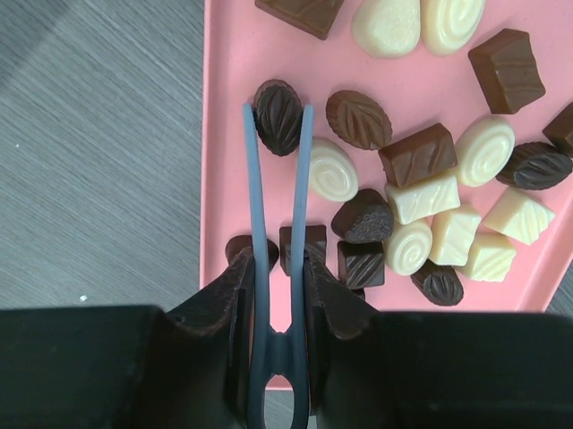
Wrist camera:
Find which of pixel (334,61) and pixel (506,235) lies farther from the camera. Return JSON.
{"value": "pixel (506,235)"}

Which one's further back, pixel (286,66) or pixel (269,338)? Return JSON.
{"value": "pixel (286,66)"}

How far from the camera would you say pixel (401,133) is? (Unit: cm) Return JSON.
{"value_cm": 18}

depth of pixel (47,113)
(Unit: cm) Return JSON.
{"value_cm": 17}

